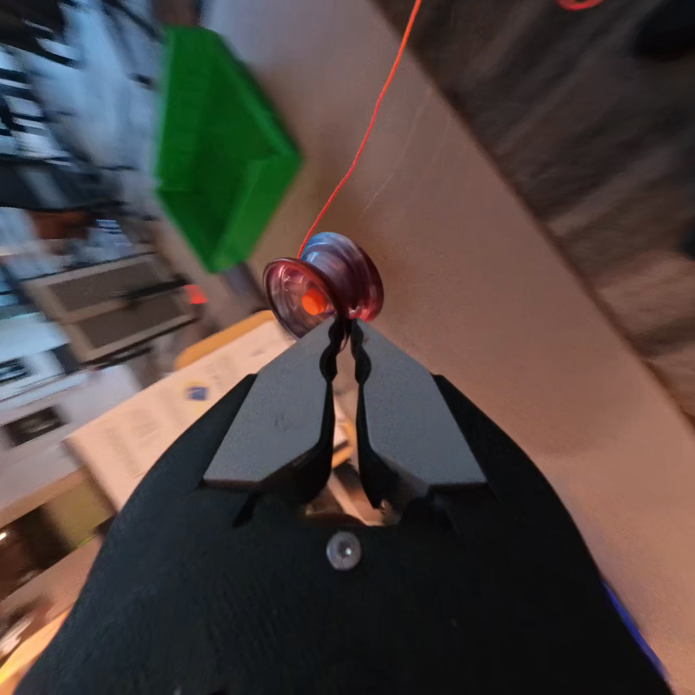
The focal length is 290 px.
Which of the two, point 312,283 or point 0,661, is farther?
point 0,661

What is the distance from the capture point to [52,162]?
2164mm

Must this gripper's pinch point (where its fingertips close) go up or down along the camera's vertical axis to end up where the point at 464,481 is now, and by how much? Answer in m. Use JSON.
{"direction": "down", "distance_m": 0.045}

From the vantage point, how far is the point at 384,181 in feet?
1.29

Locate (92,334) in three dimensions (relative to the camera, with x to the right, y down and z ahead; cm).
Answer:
(-66.8, -3.4, 76.3)

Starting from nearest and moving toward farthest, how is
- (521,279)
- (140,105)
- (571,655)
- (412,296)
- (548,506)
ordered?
1. (571,655)
2. (548,506)
3. (521,279)
4. (412,296)
5. (140,105)

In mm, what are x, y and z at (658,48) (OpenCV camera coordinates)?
(689, -662, 645)

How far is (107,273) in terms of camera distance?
32.39 inches

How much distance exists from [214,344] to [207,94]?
0.41 m

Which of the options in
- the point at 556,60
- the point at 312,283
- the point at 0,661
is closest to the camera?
the point at 312,283

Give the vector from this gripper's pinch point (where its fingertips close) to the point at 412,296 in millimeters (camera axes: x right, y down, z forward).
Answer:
(98, -62, 285)

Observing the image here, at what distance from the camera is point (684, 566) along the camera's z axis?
0.35 meters

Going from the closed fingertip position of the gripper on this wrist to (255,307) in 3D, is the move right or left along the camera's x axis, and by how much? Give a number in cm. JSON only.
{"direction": "left", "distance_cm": 22.0}

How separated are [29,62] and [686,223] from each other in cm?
495.9

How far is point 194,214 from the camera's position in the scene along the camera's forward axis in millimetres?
609

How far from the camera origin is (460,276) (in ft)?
1.25

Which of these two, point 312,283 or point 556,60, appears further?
point 556,60

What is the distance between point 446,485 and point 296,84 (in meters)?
0.54

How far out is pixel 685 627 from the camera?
0.38 meters

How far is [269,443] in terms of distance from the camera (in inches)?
2.87

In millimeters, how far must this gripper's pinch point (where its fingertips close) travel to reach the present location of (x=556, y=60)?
1094

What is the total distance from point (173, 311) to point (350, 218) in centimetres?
70.7

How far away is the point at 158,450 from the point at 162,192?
0.51 m

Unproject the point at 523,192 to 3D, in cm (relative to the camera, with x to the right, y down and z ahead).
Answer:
(54.9, -48.4, 91.0)

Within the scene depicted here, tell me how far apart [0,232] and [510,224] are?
17.393ft

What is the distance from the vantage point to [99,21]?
1.85 metres

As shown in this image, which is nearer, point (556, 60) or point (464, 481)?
point (464, 481)
